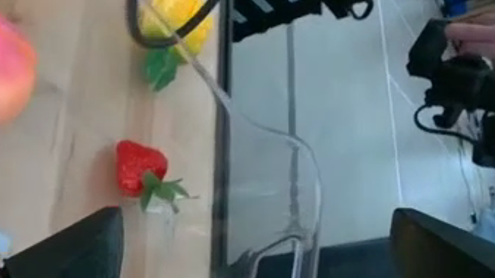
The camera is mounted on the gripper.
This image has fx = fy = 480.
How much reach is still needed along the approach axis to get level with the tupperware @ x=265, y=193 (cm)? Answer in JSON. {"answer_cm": 29.7}
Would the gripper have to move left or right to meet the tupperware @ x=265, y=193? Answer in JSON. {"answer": "right"}
